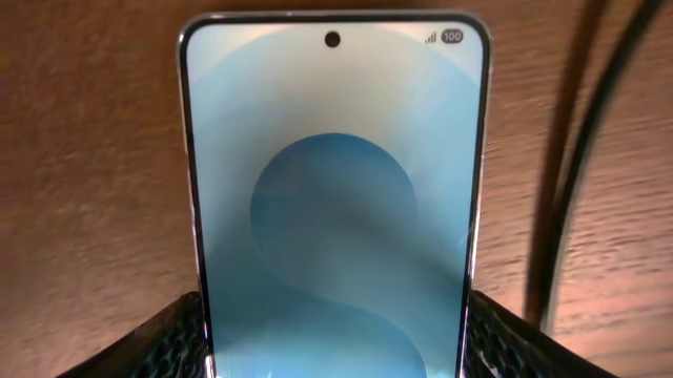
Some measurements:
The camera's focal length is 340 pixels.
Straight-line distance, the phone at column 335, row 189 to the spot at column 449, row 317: 4.6 cm.
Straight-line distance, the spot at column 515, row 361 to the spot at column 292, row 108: 7.1 cm.
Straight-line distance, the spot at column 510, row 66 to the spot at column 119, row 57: 9.9 cm.
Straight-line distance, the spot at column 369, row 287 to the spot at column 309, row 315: 1.7 cm.
